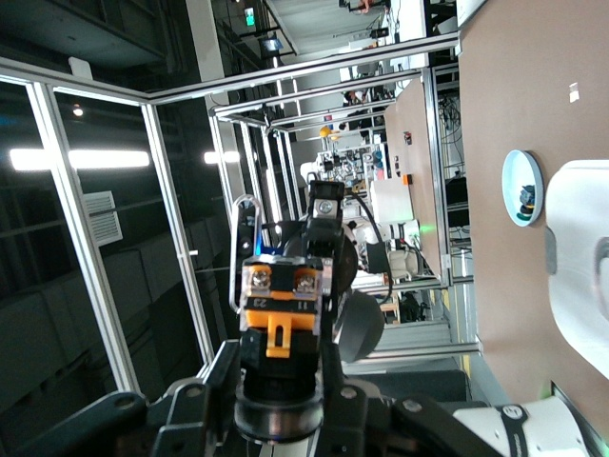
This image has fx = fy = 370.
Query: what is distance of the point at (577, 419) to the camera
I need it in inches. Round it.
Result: 31in
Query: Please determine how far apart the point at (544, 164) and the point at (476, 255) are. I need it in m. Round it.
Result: 0.66m
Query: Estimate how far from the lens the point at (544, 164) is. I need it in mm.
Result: 775mm
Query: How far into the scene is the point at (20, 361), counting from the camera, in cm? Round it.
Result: 250cm
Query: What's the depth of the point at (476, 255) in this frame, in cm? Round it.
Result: 138cm
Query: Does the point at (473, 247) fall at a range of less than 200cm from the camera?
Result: Yes
